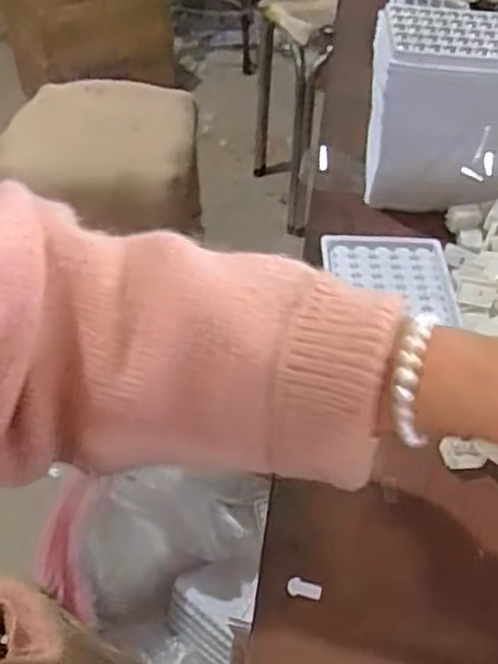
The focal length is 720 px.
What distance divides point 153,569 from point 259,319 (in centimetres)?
78.3

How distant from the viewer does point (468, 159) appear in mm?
565

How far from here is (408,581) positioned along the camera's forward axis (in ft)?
1.198

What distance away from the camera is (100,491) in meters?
0.847

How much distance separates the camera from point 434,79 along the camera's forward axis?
0.538m

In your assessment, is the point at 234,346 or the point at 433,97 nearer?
the point at 234,346

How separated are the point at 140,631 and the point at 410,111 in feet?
2.393

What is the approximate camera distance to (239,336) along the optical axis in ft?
0.974

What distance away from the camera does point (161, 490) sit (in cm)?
86.2

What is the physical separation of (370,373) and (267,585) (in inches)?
5.74

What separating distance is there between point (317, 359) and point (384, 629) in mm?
156

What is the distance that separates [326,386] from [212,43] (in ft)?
8.311

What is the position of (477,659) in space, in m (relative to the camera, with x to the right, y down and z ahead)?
(0.111, 0.160, 0.332)

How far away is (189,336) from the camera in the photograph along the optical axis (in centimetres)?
30.1

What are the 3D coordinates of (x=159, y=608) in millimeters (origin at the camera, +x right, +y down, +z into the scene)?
(-125, 389, 989)

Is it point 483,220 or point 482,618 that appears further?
point 483,220

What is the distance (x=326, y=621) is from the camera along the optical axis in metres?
0.352

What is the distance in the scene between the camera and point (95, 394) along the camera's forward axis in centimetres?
31.1

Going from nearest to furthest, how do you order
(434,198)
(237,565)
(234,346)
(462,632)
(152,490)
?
(234,346) → (462,632) → (434,198) → (152,490) → (237,565)

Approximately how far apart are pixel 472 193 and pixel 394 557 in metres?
0.328

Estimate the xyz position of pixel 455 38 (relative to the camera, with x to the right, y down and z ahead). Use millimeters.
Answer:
(159, -223, 553)

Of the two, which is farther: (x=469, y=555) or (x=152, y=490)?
(x=152, y=490)

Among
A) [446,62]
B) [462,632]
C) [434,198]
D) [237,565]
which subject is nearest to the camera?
[462,632]
